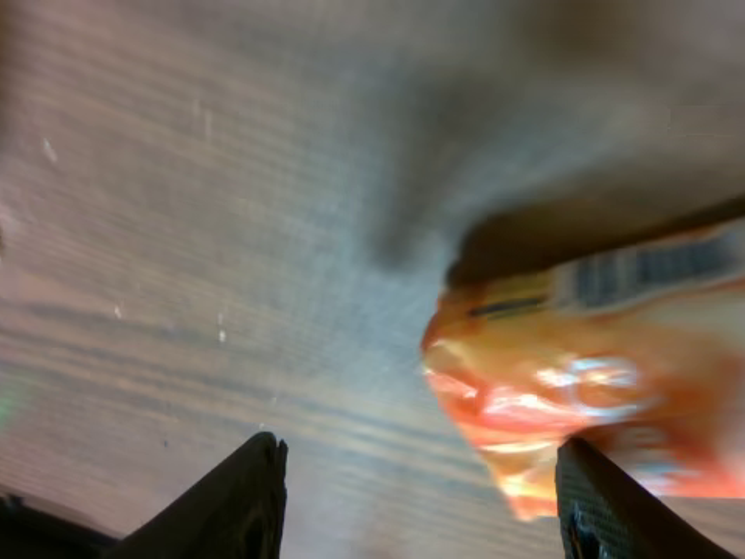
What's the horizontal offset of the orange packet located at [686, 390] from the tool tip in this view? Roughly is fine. right by 0.04 m
